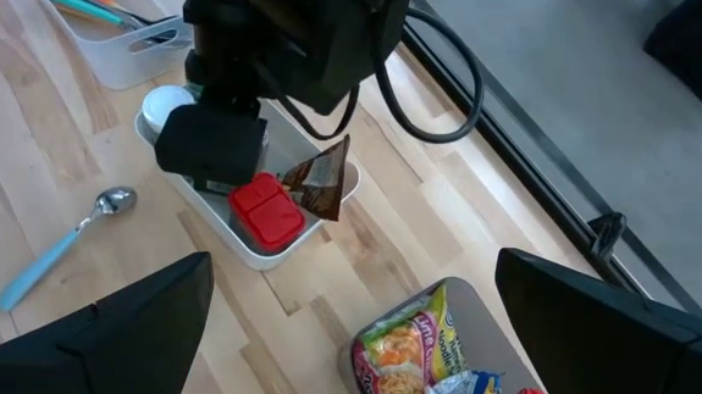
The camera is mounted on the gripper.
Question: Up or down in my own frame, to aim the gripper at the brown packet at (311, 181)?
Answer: down

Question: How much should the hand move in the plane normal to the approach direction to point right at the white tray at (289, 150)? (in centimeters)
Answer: left 5.4; down 4.7

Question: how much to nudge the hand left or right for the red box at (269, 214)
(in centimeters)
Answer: left 6.2

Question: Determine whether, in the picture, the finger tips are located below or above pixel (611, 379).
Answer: Above.

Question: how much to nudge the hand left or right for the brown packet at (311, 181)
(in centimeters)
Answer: left 2.6

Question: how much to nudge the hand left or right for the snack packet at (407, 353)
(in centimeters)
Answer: right 5.5

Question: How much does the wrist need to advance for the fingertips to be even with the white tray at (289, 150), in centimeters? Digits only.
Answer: 35.8

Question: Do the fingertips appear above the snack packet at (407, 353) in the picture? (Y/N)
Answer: Y.

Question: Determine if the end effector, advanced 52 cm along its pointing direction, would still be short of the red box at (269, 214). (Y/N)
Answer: N.

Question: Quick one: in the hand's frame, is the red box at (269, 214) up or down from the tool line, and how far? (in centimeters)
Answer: down 7.4

